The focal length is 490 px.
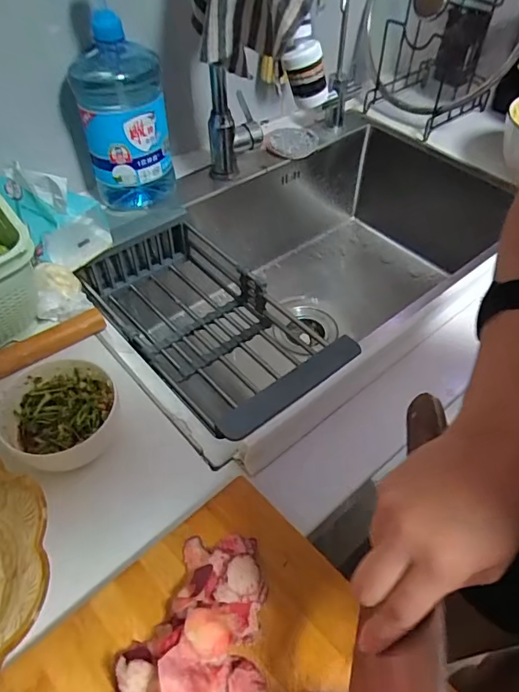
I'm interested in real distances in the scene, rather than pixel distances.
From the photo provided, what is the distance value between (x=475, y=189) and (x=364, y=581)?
3.523 ft

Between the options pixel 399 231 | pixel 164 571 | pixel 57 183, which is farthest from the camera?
pixel 399 231

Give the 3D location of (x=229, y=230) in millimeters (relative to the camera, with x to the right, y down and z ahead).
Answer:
(-51, -199, 857)

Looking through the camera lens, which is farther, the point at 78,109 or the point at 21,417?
the point at 78,109

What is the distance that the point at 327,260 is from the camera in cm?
97.4

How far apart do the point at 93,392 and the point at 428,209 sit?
915mm

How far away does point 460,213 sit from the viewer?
3.751 feet

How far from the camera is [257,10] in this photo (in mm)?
589

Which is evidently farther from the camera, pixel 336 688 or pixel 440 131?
pixel 440 131

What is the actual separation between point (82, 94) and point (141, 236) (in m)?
0.182

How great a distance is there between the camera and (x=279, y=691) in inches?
12.88

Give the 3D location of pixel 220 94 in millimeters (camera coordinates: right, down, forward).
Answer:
(-60, -384, 766)

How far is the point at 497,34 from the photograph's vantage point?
83.4cm

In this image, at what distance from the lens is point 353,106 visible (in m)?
0.944

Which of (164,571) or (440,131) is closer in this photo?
(164,571)

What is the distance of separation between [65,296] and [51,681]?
1.239 feet

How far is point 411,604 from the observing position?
240 millimetres

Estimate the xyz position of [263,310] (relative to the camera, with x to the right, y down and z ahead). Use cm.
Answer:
(0.6, -4.9, 68.4)

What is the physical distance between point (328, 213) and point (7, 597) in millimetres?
863

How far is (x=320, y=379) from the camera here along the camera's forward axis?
0.531 m

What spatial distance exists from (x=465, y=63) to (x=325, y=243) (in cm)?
38.5

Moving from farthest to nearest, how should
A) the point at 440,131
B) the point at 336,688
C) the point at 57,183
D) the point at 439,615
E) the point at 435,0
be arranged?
the point at 440,131 → the point at 435,0 → the point at 57,183 → the point at 336,688 → the point at 439,615

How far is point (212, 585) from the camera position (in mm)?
353
